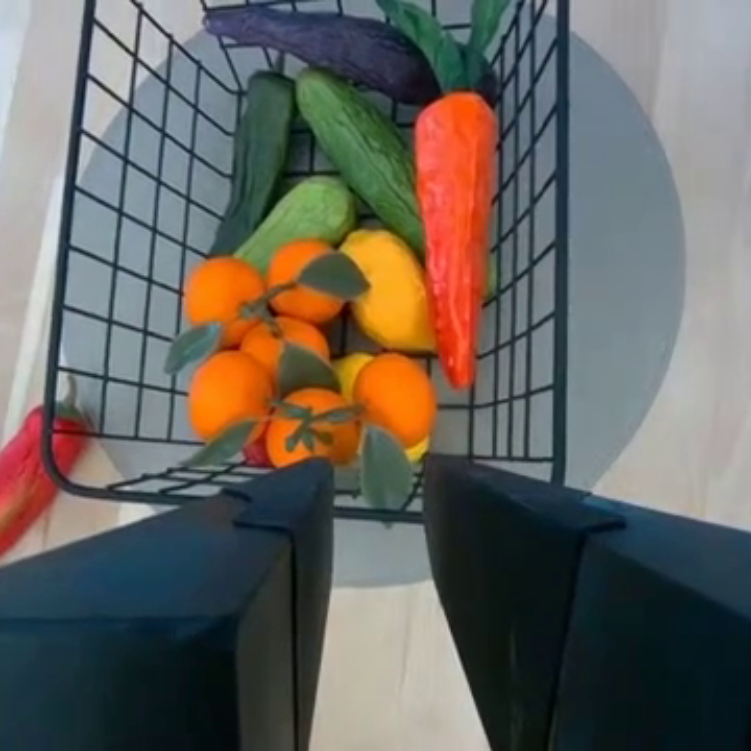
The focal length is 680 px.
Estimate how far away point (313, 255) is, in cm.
34.0
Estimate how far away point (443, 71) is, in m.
0.35
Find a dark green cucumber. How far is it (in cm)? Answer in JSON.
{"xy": [270, 111], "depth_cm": 39.7}
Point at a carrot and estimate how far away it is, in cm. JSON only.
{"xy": [459, 124], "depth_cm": 33.2}
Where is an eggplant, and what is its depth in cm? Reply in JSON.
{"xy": [347, 44], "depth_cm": 36.4}
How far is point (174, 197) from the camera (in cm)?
44.1
